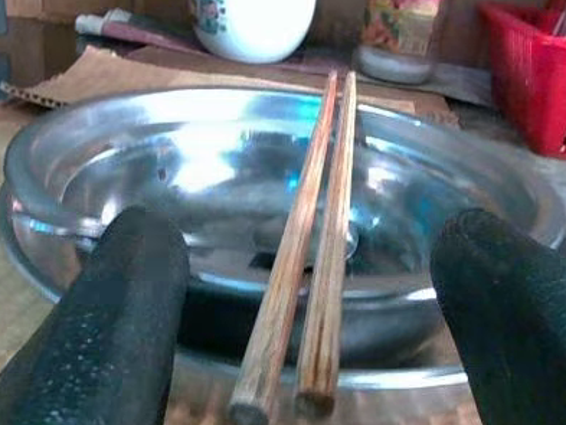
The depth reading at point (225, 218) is 221 mm.
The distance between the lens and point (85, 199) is 186 mm.
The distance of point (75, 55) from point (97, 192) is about 319 mm.
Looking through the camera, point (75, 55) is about 468 mm away.
